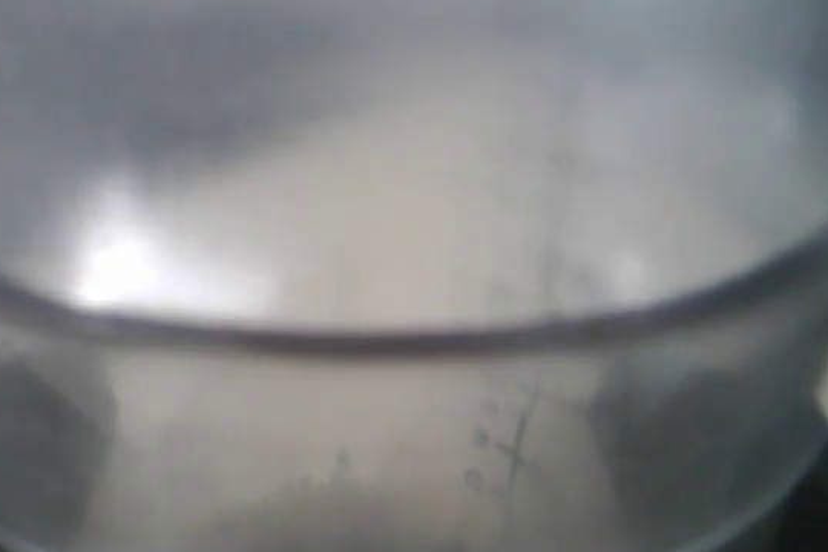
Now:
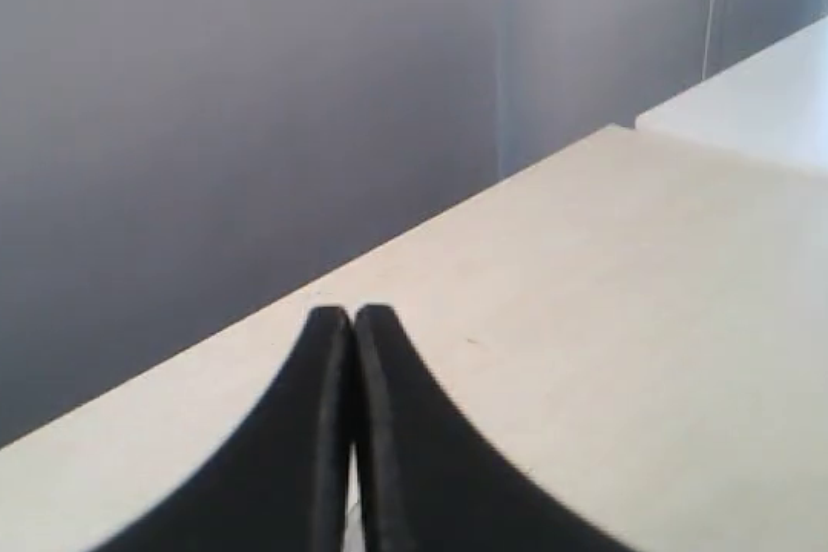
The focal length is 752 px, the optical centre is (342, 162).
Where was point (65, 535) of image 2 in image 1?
out of view
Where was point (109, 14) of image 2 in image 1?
out of view
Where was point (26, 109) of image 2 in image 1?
out of view
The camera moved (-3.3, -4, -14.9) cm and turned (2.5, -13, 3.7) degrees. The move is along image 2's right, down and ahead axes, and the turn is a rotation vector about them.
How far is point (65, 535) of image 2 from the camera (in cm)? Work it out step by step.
Same point in image 1: out of view, so can't triangulate
Depth by eye ≈ 53.5 cm
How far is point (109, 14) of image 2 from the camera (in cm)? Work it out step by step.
Same point in image 1: out of view, so can't triangulate
Depth by eye ≈ 88.0 cm
